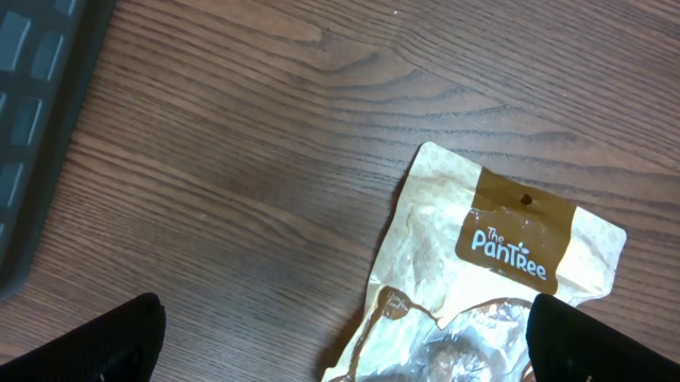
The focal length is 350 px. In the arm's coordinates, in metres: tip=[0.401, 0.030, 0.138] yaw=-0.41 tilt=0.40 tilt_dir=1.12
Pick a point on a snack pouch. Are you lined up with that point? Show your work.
Snack pouch: pixel (490, 243)
Where the gripper would land: (336, 228)
Offset right in the picture ≈ 0.097 m
Offset up in the picture ≈ -0.005 m
Picture right, in the arm's axes = (cos(yaw), sin(yaw)) = (cos(-0.41), sin(-0.41)) = (0.917, -0.399)
Picture up, in the arm's axes = (-sin(yaw), cos(yaw)) = (0.399, 0.917)
Move = offset right · picture right + offset up · picture up = 0.097 · (0.917, -0.399) + (-0.005) · (0.399, 0.917) = (0.087, -0.043) m
Goal = tip + move = (0.401, 0.030) + (0.087, -0.043) = (0.488, -0.013) m
Length of the move = √(0.087² + (-0.043)²) = 0.097 m
Lined up (within 0.02 m)? 0.097 ≥ 0.02, so no
